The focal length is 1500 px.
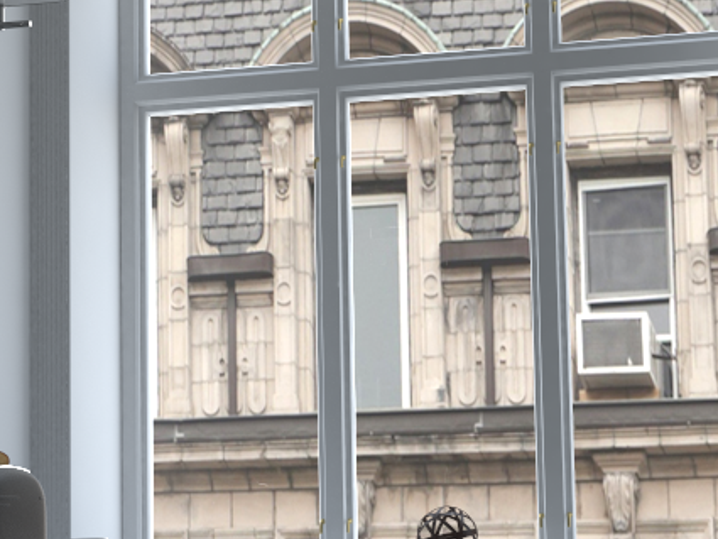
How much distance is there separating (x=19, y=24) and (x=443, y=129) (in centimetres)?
142

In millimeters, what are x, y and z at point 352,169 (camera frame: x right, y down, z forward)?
(-15, -260, 4008)

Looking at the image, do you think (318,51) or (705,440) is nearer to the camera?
(705,440)

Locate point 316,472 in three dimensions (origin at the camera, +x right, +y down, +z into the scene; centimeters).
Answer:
(-11, 53, 390)

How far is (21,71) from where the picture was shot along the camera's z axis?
3823 millimetres

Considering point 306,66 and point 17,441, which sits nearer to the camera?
point 17,441

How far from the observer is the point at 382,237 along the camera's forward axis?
3.95 metres

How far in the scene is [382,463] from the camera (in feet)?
12.7

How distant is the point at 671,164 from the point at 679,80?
22 centimetres

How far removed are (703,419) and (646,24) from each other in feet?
3.37

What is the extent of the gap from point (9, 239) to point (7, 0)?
100 cm

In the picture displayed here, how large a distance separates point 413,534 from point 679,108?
128 cm

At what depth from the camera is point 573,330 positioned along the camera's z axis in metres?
3.78

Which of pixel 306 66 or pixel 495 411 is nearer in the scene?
pixel 495 411

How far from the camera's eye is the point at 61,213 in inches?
150

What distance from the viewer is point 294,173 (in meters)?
4.04

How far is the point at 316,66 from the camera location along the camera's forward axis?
13.3 ft

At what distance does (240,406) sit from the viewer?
3984 millimetres

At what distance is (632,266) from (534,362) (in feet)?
1.15

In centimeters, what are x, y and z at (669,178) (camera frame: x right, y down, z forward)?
(79, -23, 378)

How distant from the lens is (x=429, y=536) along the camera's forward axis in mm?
3796
